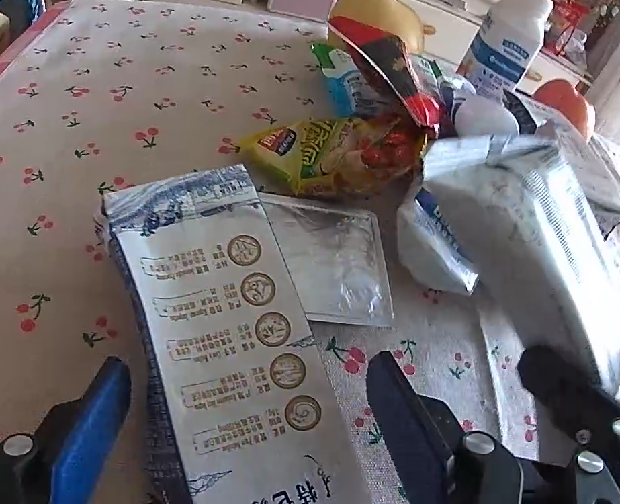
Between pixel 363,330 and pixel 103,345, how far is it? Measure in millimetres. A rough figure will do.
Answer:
106 mm
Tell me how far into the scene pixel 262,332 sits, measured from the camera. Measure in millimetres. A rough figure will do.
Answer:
125 mm
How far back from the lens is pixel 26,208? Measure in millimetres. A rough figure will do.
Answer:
156 mm
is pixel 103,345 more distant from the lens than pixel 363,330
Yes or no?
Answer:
no
